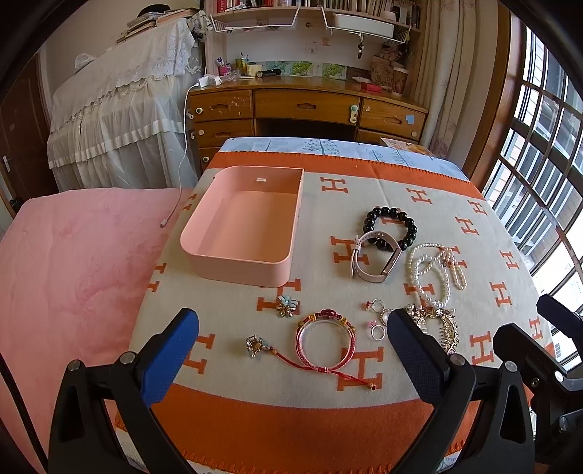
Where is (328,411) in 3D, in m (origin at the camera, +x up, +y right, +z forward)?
(-0.149, 0.035, 0.162)

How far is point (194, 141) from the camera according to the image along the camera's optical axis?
1.09 m

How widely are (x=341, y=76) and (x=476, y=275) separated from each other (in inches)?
57.28

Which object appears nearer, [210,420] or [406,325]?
[406,325]

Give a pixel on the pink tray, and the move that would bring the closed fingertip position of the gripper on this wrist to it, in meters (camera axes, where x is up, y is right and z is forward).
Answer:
[241,266], offset (0.015, -0.049, 0.092)

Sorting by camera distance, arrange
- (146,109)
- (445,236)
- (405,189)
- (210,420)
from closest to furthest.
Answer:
(210,420), (445,236), (405,189), (146,109)

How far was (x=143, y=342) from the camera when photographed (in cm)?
19.4

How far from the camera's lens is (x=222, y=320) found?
0.724ft

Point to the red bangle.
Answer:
(325, 337)

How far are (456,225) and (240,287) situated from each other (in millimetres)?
378

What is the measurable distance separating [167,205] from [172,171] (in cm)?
69.5

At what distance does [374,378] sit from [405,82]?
1328mm

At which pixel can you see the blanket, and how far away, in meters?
(364, 204), 0.349 meters

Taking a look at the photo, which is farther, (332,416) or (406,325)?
(332,416)

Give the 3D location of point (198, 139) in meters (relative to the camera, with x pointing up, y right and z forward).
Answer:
(0.586, -0.498, 1.042)

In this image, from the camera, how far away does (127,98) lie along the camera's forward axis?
771 mm

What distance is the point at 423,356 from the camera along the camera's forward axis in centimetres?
7.0

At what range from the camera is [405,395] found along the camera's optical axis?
0.541 feet

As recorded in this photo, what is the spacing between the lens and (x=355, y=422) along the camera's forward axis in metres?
0.15

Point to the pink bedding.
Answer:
(73,274)

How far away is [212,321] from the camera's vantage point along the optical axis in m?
0.22
